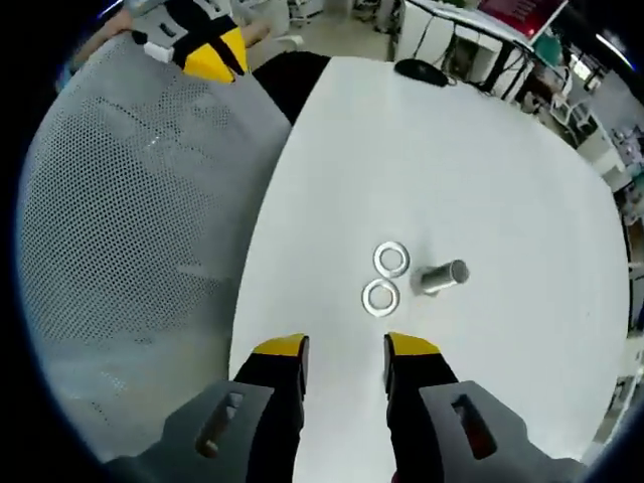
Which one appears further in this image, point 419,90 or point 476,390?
point 419,90

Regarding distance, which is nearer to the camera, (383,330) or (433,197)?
(383,330)

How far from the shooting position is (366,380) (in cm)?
16.8

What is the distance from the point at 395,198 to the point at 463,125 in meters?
0.213

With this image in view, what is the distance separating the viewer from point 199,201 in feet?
0.662

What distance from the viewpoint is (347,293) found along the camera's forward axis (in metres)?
0.195

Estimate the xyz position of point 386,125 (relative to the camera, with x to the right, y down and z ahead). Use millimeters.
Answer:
(70, -164, 263)

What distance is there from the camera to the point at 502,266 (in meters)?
0.199

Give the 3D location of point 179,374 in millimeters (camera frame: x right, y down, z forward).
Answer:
(-191, 162, 166)

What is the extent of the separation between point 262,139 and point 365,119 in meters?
0.147

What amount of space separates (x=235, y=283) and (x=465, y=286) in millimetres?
260

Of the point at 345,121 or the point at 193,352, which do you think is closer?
the point at 193,352

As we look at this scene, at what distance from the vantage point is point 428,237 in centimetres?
21.1

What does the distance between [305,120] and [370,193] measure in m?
0.152

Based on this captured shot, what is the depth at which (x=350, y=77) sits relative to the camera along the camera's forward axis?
0.308 m

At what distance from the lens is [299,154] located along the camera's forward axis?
24.6 cm

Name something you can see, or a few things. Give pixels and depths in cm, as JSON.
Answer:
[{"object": "post", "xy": [442, 276], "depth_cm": 14.2}, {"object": "washers", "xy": [380, 298], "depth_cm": 19.2}]

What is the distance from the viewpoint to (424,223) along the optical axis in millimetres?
215
